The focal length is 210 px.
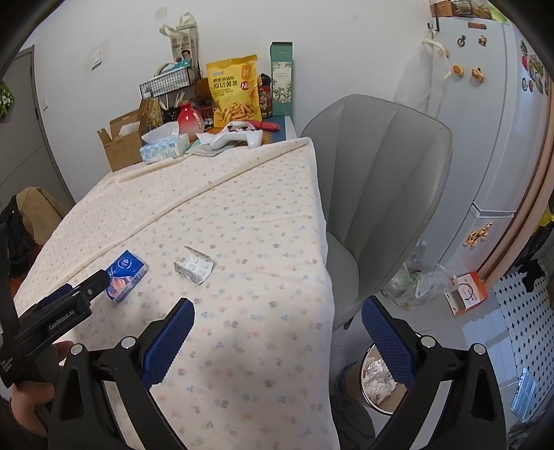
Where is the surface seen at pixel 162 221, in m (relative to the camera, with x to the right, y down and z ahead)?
(-0.205, -0.030, 0.343)

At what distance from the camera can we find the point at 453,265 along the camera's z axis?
804 millimetres

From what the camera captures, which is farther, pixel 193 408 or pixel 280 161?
pixel 280 161

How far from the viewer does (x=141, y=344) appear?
6.5 cm

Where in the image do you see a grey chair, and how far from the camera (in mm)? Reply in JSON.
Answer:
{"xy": [377, 194], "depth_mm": 510}

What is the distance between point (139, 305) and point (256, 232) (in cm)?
19.8

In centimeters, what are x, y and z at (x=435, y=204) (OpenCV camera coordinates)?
(30.4, -6.4, 32.3)

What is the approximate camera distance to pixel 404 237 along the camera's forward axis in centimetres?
39.0

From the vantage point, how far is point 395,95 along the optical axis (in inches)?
29.70

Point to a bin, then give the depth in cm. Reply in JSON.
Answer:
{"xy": [379, 381], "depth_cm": 54.9}

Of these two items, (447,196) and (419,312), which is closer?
(447,196)

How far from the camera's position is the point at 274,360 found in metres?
0.183

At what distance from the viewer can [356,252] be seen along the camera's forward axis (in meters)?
0.627

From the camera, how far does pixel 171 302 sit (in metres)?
0.230

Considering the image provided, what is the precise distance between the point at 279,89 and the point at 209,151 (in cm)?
47.9

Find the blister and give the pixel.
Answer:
(194,268)

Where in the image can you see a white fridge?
(485, 138)

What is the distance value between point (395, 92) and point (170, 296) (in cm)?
118.6

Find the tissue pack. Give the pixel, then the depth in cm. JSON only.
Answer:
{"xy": [125, 275], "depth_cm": 23.9}

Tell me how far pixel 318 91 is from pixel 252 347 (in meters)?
1.014

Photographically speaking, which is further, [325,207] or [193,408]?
[325,207]

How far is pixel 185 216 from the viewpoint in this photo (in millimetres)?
347

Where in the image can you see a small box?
(466,293)
